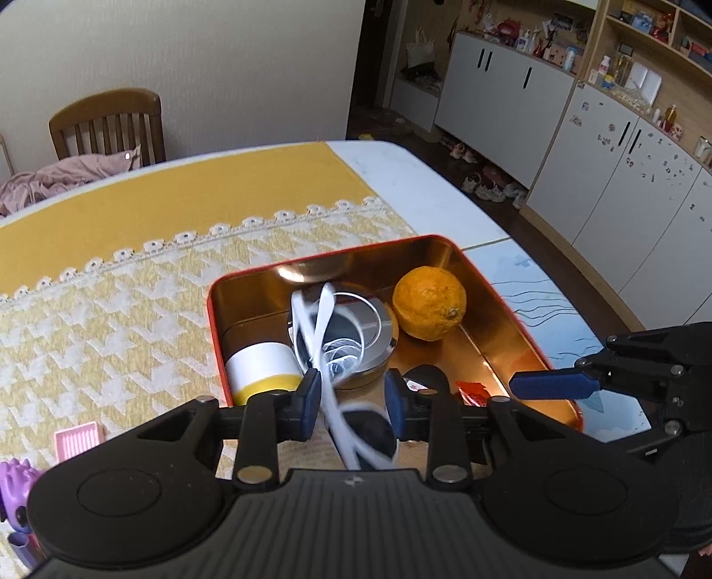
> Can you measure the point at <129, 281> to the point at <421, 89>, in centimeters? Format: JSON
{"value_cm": 275.0}
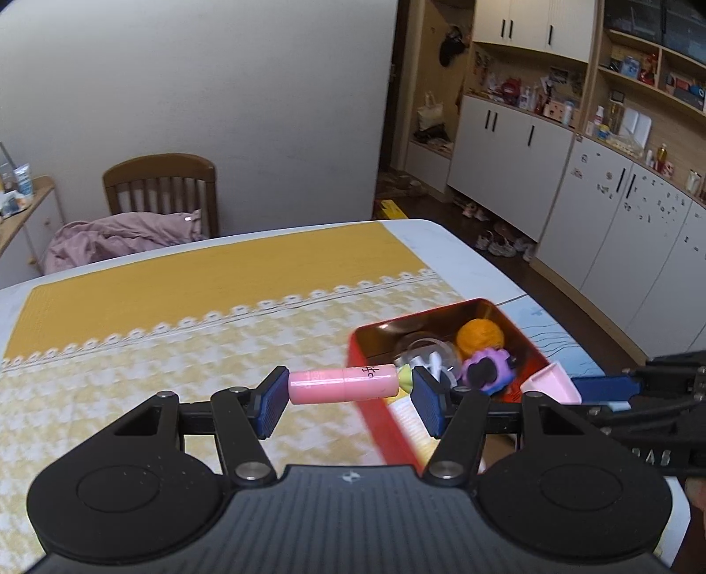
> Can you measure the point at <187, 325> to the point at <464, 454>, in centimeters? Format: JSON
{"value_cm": 38.3}
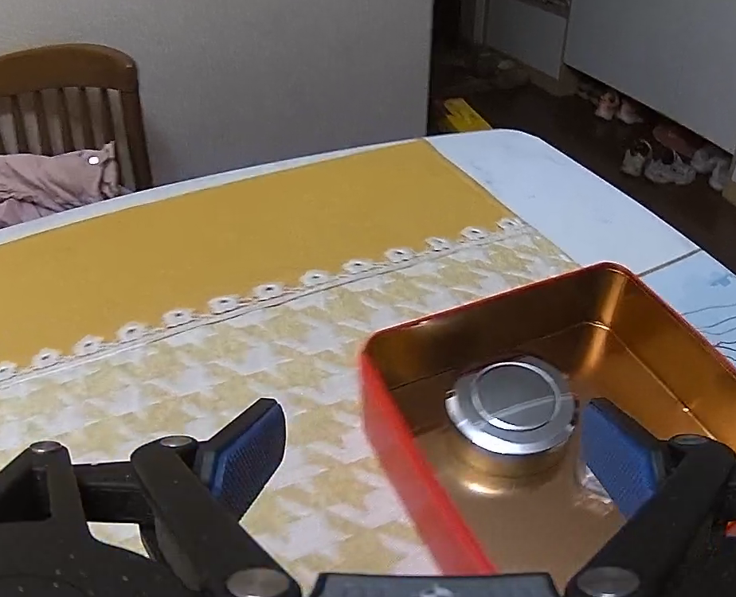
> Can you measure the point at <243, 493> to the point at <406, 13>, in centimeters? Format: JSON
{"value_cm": 132.7}
